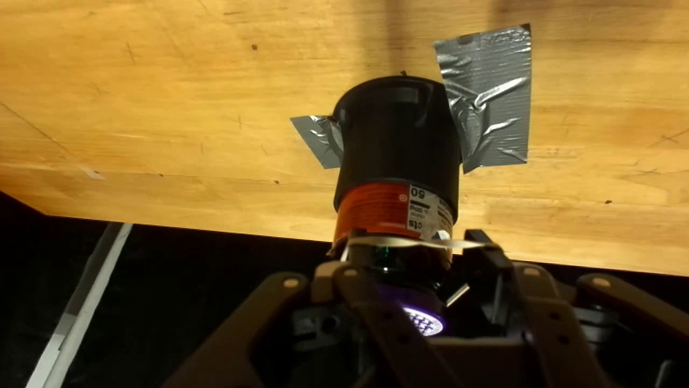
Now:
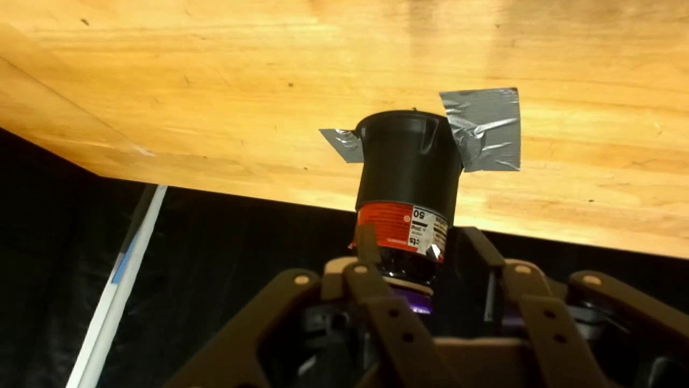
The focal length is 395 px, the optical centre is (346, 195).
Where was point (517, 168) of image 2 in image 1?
[523, 159]
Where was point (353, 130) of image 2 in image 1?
[330, 115]
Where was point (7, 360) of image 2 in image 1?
out of view
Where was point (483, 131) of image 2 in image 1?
[486, 102]
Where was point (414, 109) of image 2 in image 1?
[404, 73]
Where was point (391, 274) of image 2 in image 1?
[385, 269]
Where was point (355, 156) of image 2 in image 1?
[333, 158]
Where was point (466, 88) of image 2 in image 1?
[468, 31]
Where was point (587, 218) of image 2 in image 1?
[602, 229]
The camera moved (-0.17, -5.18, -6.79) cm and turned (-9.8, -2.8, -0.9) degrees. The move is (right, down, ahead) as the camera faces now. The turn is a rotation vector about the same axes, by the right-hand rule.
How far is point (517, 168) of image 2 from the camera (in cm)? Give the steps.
Match in image 1: (523, 159)
Lens distortion: small
Corrected for the turn = (523, 159) rotated by (9.8, 2.8, 0.9) degrees = (554, 90)
Parallax in y = 90 - 168 = -78 px
Pixels from centre = 90 - 195 = -105 px
Depth = (focal length · move down - pixels from centre · move ahead) / parallax = (395 · (-5.18) - (-105) · (-6.79)) / (-78) = (-2046.1 - 712.95) / (-78) = -2759.05 / (-78) = 35.4 cm
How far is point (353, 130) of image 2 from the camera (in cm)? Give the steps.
Match in image 1: (330, 115)
Lens distortion: small
Corrected for the turn = (330, 115) rotated by (9.8, 2.8, 0.9) degrees = (351, 41)
Parallax in y = 41 - 130 = -89 px
Pixels from centre = 41 - 195 = -154 px
Depth = (focal length · move down - pixels from centre · move ahead) / parallax = (395 · (-5.18) - (-154) · (-6.79)) / (-89) = (-2046.1 - 1045.66) / (-89) = -3091.76 / (-89) = 34.7 cm
